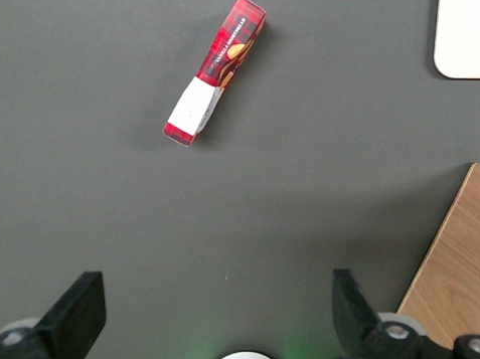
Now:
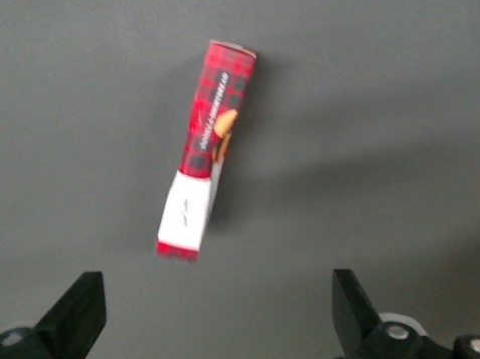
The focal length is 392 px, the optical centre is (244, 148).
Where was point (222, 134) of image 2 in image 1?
[232, 57]
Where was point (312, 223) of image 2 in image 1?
[275, 157]
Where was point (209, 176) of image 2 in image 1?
[216, 84]
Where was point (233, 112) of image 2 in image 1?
[243, 45]
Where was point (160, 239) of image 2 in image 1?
[169, 121]
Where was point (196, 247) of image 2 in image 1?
[193, 134]
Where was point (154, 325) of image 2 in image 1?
[136, 210]
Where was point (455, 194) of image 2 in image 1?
[381, 161]
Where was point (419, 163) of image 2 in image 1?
[360, 131]
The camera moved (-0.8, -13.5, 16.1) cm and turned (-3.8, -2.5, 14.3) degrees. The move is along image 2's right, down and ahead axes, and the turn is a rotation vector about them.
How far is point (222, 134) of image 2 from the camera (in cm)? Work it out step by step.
Match in image 1: (232, 57)
Lens distortion: small
Corrected for the turn = (232, 57) rotated by (3.8, 2.5, -14.3) degrees = (223, 33)
Parallax in y = 33 - 134 = -101 px
Pixels from centre = 33 - 148 = -115 px
Depth = (focal length * move down - pixels from centre * move ahead) / parallax = (392 * (-13.5) - (-115) * 16.1) / (-101) = (-5292 - (-1851.5)) / (-101) = -3440.5 / (-101) = 34.1 cm
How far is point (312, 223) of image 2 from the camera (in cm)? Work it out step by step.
Match in image 1: (275, 157)
Lens distortion: small
Corrected for the turn = (275, 157) rotated by (3.8, 2.5, -14.3) degrees = (290, 121)
Parallax in y = 121 - 223 = -102 px
Pixels from centre = 121 - 148 = -27 px
Depth = (focal length * move down - pixels from centre * move ahead) / parallax = (392 * (-13.5) - (-27) * 16.1) / (-102) = (-5292 - (-434.7)) / (-102) = -4857.3 / (-102) = 47.6 cm
